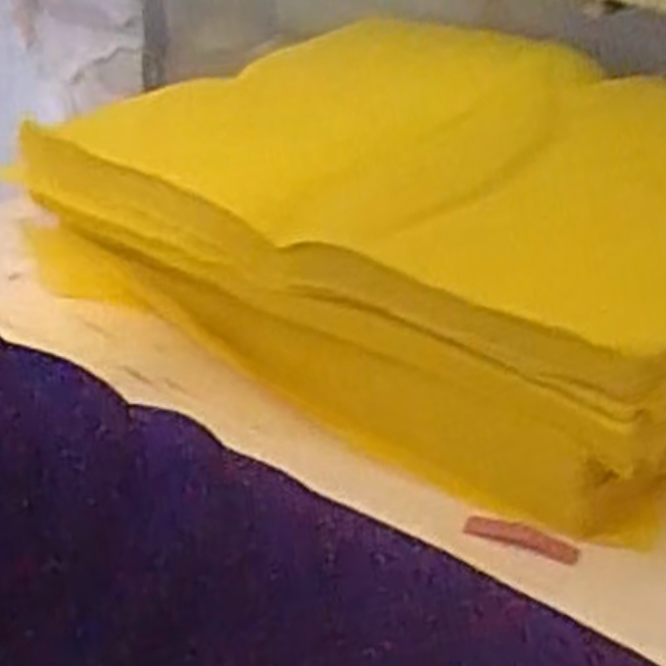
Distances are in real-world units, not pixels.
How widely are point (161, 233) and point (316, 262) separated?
0.346ft

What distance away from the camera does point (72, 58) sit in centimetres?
121.4

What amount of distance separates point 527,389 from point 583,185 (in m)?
0.14

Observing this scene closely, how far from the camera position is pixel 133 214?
1.911 feet

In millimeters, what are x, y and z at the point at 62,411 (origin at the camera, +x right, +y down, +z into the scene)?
(-46, 14, 209)

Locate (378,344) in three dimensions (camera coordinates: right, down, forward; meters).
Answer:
(0.020, 0.005, 0.502)

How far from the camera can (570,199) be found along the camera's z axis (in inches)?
20.65

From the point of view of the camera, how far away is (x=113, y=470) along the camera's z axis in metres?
0.22

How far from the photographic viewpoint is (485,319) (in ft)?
1.45

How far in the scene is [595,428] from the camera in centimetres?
43.0

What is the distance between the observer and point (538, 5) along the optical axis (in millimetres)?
713

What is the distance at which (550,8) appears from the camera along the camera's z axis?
27.95 inches

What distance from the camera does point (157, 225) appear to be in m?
0.58

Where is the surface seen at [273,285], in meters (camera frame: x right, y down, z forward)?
(-0.026, -0.021, 0.540)
